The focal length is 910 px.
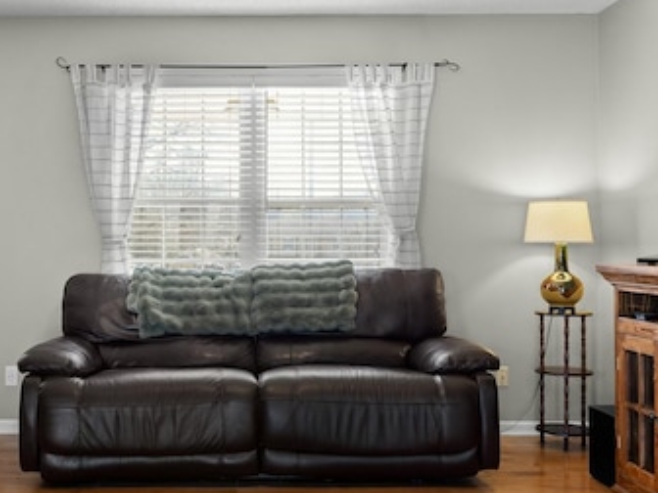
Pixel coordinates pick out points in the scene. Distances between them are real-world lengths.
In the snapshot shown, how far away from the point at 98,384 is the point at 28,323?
1335mm

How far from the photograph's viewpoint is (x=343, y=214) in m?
5.26

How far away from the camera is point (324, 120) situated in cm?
524

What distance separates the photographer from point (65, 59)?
16.7 ft

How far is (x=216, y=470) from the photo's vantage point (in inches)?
157

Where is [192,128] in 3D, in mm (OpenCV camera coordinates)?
(-777, -677, 5144)

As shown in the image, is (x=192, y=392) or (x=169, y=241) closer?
(x=192, y=392)

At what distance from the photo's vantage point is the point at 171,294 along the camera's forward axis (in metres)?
4.62

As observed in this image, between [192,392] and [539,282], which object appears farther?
[539,282]

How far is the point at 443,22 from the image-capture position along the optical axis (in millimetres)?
5335

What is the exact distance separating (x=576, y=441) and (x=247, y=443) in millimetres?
2040

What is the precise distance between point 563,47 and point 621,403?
2.35m

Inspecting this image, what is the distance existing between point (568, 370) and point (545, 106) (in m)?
1.52

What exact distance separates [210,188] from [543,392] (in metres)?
2.20

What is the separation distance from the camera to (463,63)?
5.34 meters

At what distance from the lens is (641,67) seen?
4.86 m

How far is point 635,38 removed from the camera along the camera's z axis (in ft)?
16.2

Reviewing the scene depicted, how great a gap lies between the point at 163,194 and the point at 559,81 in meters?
2.36

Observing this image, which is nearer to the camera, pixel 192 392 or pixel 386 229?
pixel 192 392

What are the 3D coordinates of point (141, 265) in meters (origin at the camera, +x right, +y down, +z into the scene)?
(-1.06, 0.11, 5.09)

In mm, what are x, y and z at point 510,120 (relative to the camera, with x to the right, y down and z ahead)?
(1027, -724, 5362)
